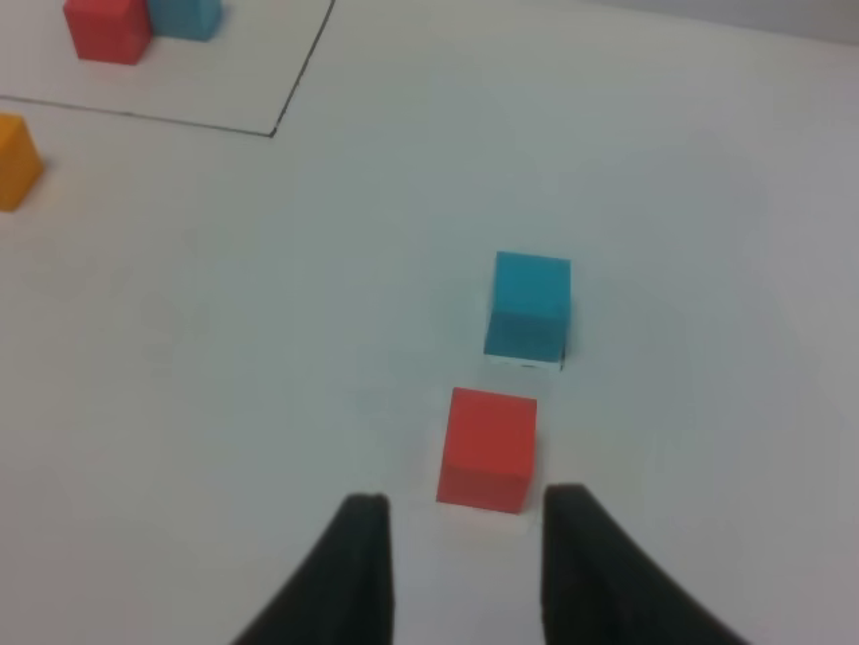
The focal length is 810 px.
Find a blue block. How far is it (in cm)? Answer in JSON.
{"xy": [532, 301], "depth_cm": 40.4}
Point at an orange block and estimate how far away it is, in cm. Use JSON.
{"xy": [28, 168], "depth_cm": 47.5}
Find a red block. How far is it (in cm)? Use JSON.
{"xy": [487, 462], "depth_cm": 34.2}
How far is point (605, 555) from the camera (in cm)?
9.4
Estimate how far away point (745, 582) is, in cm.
35.3
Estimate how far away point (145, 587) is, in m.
0.337
